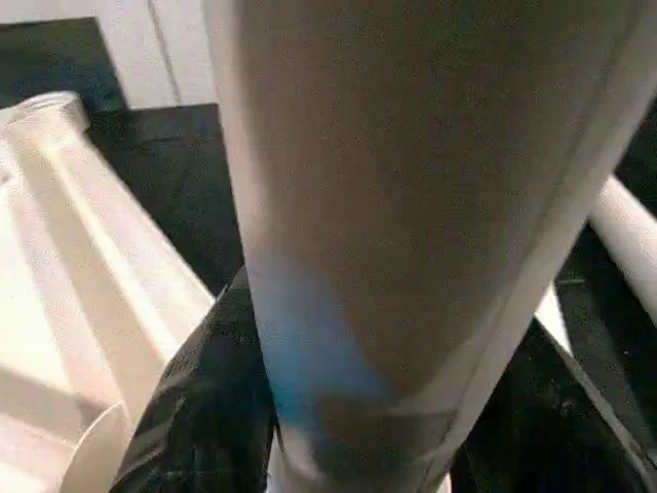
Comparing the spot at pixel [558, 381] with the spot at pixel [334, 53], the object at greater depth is the spot at pixel [558, 381].
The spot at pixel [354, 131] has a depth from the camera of thirty-nine millimetres.
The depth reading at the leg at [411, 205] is forty-two millimetres.
